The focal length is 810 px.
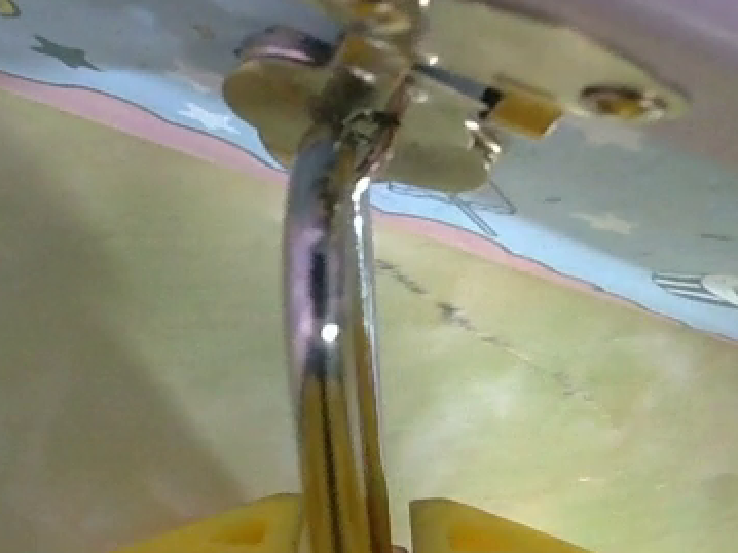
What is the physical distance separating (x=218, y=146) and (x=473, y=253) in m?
0.039

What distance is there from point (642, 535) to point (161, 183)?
85 millimetres

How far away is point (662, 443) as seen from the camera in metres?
0.122

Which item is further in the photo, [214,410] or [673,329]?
[673,329]

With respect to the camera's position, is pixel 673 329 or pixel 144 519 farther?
pixel 673 329

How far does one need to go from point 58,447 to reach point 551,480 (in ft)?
0.218

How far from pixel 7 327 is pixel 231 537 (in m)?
0.038

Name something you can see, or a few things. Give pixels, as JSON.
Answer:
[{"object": "small padlock", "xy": [327, 276]}, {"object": "gold-coloured metal clasp", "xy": [492, 97]}]

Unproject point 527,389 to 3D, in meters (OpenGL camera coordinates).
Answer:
(0.022, -0.016, -0.115)

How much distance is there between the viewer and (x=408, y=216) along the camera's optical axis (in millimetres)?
106

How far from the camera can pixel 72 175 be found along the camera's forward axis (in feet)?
0.319

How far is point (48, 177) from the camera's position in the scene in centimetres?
9.6

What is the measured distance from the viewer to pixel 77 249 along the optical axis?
0.097 metres

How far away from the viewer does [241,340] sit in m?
0.103

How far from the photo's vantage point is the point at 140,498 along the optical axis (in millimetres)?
99

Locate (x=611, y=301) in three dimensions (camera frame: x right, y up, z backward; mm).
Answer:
(36, -4, -120)

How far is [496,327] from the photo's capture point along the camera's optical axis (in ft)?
0.375
